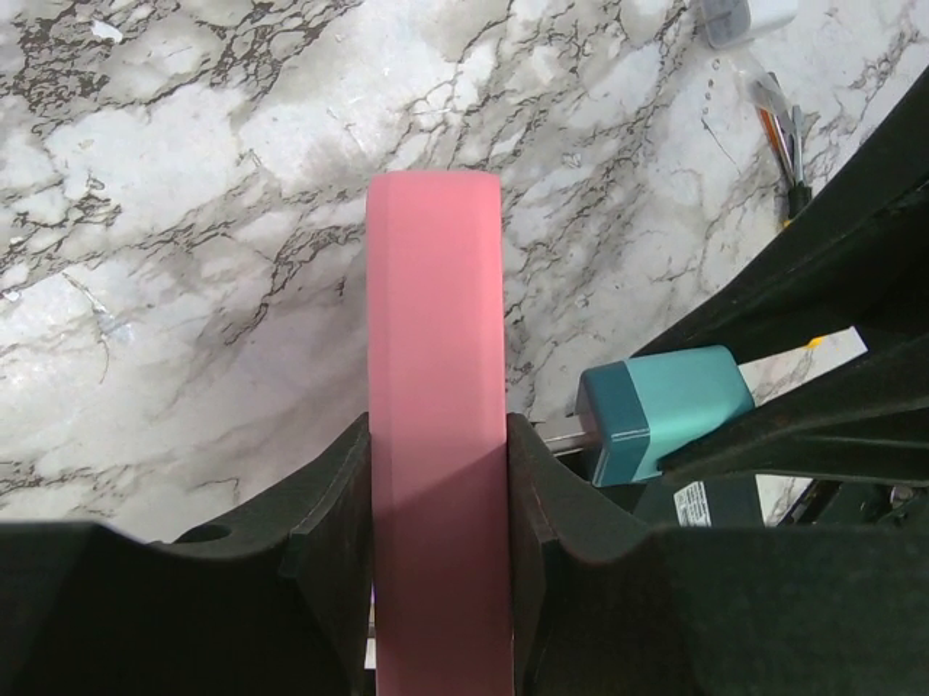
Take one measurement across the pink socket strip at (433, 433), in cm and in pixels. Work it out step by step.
Physical size ~ 2.9 cm
Endpoints: (371, 435), (506, 432)
Apparent size = sqrt((506 - 371)**2 + (435 - 432)**2) = 135 px
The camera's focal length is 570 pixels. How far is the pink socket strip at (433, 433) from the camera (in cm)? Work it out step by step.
Depth = focal length * physical size / apparent size = 570 * 2.9 / 135 = 12.2 cm
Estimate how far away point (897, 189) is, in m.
0.132
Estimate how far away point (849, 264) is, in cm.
15.3
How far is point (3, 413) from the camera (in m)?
0.178
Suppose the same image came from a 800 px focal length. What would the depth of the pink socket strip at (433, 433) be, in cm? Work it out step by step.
Depth = focal length * physical size / apparent size = 800 * 2.9 / 135 = 17.2 cm
